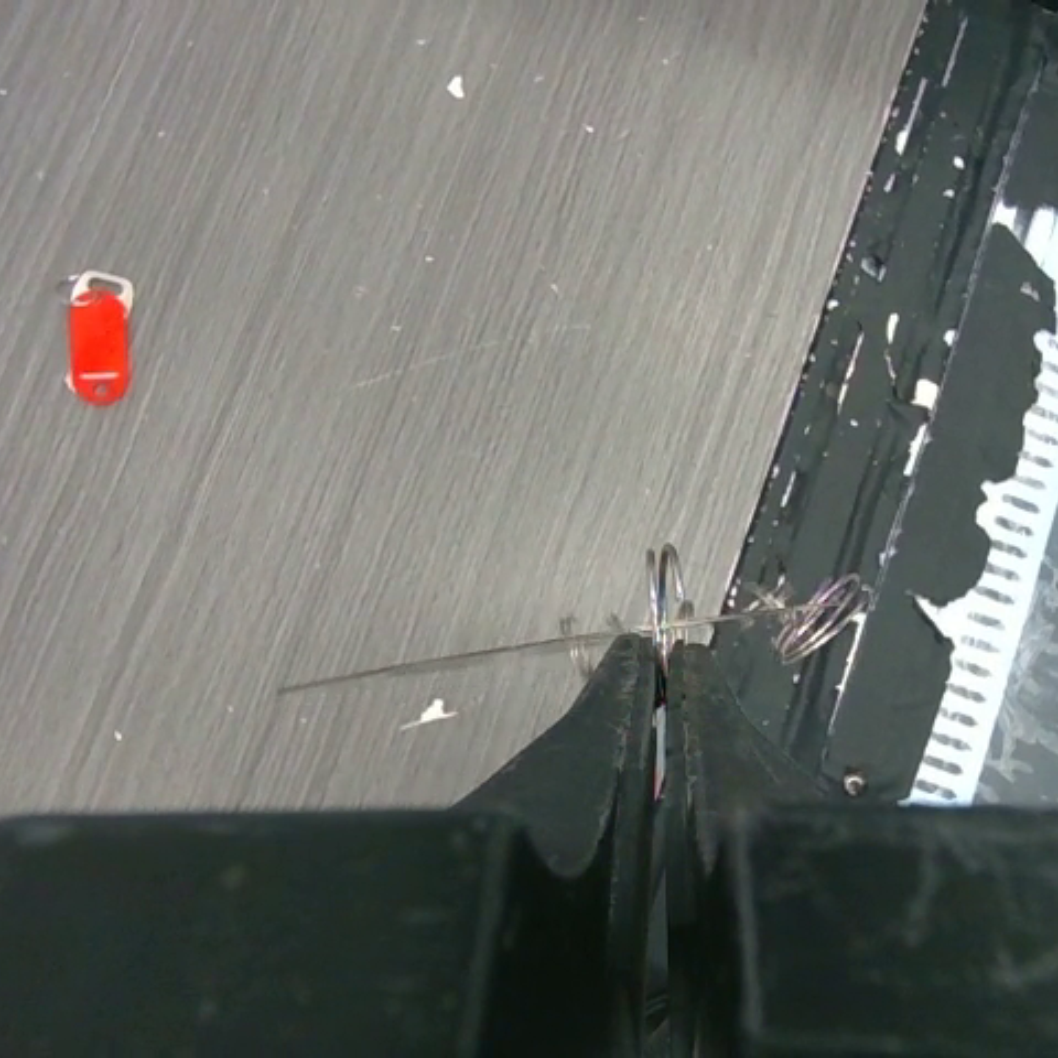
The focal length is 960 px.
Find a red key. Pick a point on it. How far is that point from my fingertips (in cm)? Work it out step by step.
Where the fingertips would meet: pixel (653, 649), depth ~ 14.9 cm
Red key: pixel (102, 292), depth ~ 40.6 cm
Ahead = object depth - fingertip depth = 40.6 - 14.9 = 25.7 cm
Right of the fingertips ~ -24.1 cm
Down from the fingertips ~ -12.2 cm
Distance = sqrt(ahead**2 + right**2 + down**2) = sqrt(25.7**2 + (-24.1)**2 + (-12.2)**2) = 37.3 cm
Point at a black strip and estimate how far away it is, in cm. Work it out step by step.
Location: (990, 126)
Edges: (815, 336), (1029, 405)
Size in pixels = sqrt((1029 - 815)**2 + (405 - 336)**2) = 225 px
Real size ~ 10.2 cm
Distance from the camera = focal length * real size / size in pixels = 960 * 10.2 / 225 = 43.5 cm
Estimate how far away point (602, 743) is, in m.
0.10
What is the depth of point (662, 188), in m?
0.43
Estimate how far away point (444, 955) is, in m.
0.03
